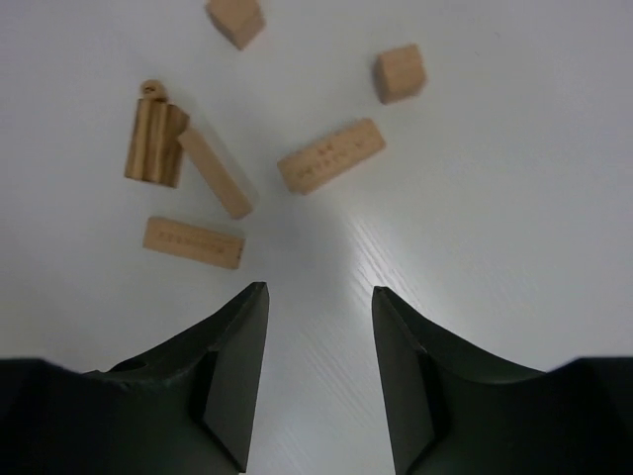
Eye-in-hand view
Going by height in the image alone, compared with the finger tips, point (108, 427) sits lower.
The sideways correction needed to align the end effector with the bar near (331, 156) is 10 millimeters to the right.
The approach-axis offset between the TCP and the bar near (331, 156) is 151 millimeters.
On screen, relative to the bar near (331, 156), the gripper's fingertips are lower.
